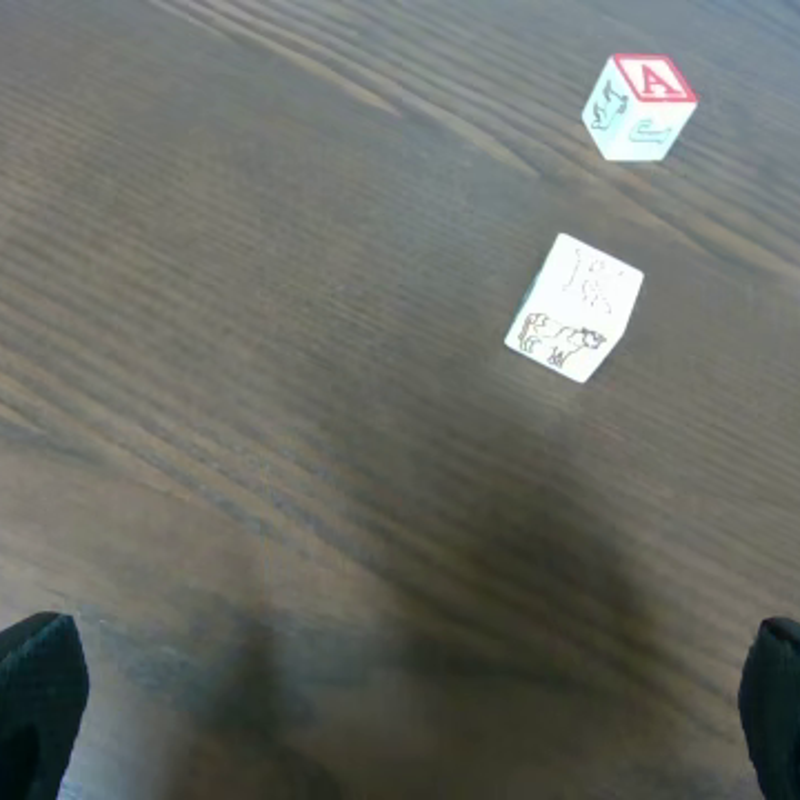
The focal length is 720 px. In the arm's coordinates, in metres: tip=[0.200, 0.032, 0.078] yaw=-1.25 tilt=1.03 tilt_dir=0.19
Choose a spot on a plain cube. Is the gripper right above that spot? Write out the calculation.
Plain cube: at (574, 310)
Spot straight below the gripper: (317, 740)
Error right in the image ≈ 0.065 m
Error up in the image ≈ 0.117 m
Image right, in the arm's axes = (cos(yaw), sin(yaw)) = (cos(-1.25), sin(-1.25)) = (0.315, -0.949)
Image up, in the arm's axes = (-sin(yaw), cos(yaw)) = (0.949, 0.315)
Move = error right × image right + error up × image up = 0.065 × (0.315, -0.949) + 0.117 × (0.949, 0.315) = (0.132, -0.025) m
Target = tip + move = (0.200, 0.032) + (0.132, -0.025) = (0.332, 0.007) m
Length of the move = √(0.132² + (-0.025)²) = 0.134 m
Lined up (within 0.02 m)? 0.134 ≥ 0.02, so no
